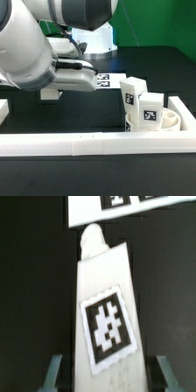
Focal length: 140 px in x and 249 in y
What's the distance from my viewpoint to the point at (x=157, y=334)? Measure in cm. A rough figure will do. 15 centimeters
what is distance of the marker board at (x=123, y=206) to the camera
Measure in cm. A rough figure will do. 23 centimeters
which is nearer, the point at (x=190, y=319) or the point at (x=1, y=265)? the point at (x=190, y=319)
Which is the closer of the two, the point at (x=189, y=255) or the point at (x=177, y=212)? the point at (x=189, y=255)
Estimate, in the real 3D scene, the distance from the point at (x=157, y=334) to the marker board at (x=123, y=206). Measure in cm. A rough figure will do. 13 centimeters
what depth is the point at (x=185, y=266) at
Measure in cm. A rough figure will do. 18 centimeters
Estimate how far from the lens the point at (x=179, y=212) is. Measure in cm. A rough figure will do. 21 centimeters
